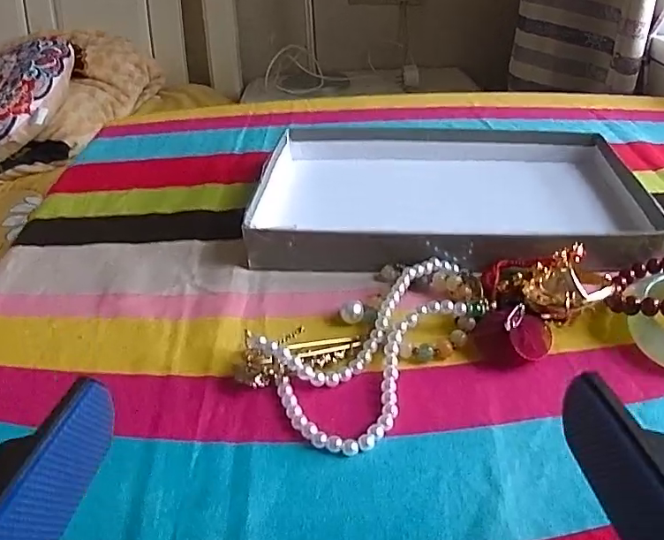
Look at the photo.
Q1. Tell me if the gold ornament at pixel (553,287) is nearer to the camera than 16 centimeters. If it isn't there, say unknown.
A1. no

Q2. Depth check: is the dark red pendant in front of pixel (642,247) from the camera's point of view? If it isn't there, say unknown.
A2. yes

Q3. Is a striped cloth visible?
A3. yes

